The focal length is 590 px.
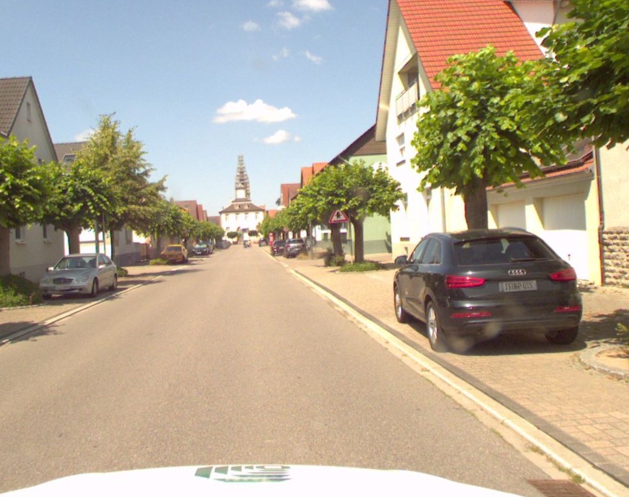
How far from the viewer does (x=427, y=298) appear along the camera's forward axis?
8.66 metres

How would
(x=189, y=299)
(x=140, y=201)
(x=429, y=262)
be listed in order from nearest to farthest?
(x=429, y=262) < (x=189, y=299) < (x=140, y=201)

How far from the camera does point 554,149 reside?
11171 millimetres

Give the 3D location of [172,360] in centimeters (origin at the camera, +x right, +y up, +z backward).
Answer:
(-192, -146, -755)

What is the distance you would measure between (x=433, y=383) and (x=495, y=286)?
179 cm

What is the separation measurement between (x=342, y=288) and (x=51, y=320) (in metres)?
8.46

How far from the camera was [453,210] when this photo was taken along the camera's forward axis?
76.9 feet

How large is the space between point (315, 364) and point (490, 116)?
5.90 meters

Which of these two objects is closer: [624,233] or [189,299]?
[624,233]

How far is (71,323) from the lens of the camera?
12083mm

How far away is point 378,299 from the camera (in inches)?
568

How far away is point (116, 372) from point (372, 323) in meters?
5.25

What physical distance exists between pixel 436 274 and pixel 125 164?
2360 centimetres

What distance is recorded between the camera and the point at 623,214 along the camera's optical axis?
43.7ft

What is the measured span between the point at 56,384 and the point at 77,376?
486 millimetres

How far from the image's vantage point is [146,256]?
57.3m

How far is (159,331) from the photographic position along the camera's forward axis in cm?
1024

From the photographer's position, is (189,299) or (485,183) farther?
(189,299)

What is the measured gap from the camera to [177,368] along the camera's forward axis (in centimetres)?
704

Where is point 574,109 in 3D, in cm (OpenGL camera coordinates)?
(286, 155, -712)

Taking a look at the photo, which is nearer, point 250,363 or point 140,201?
point 250,363

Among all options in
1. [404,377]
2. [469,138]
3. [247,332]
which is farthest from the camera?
[469,138]

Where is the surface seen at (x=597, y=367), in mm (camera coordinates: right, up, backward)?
(2923, -1253, -6748)
